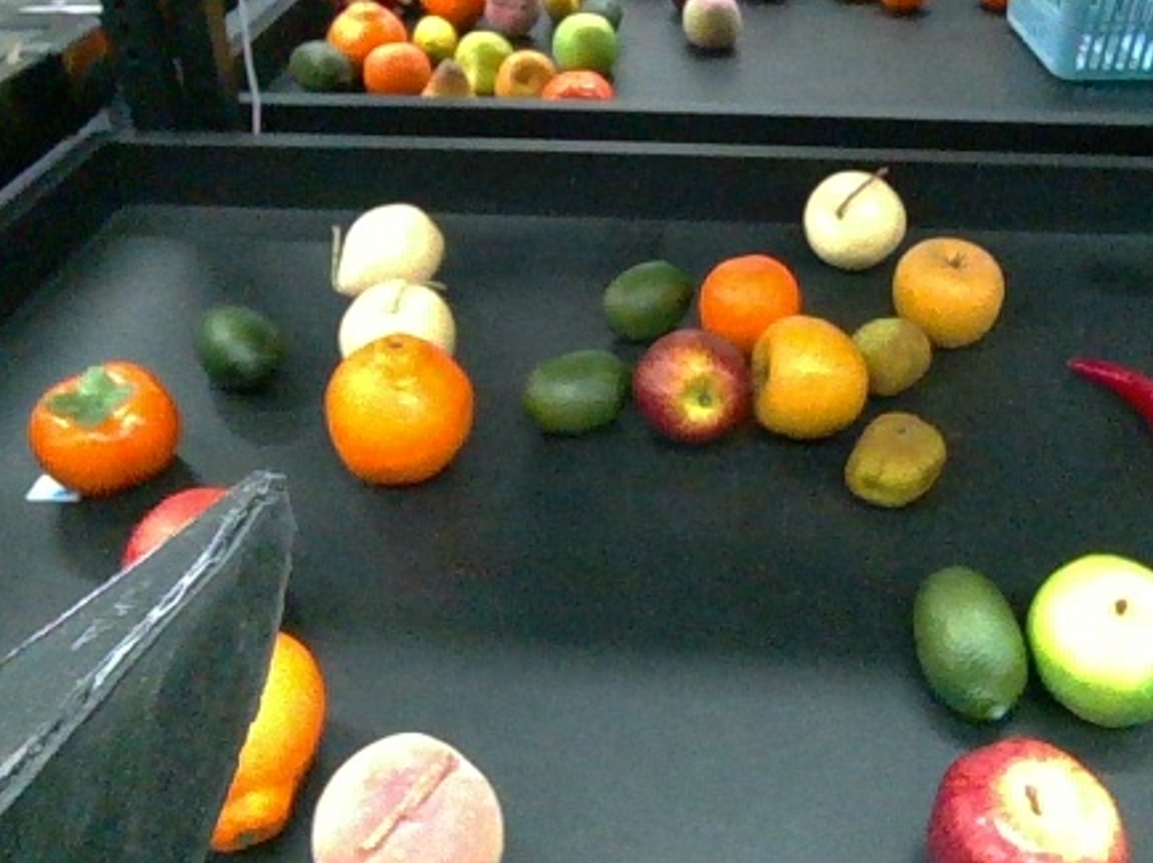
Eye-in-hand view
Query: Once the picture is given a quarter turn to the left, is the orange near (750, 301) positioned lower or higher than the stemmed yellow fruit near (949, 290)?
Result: lower
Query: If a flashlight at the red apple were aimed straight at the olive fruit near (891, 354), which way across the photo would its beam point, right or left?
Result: right
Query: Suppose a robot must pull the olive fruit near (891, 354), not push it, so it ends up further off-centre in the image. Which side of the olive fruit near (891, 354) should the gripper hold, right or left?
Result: right
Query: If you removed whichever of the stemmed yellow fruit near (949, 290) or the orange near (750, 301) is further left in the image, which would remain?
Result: the stemmed yellow fruit
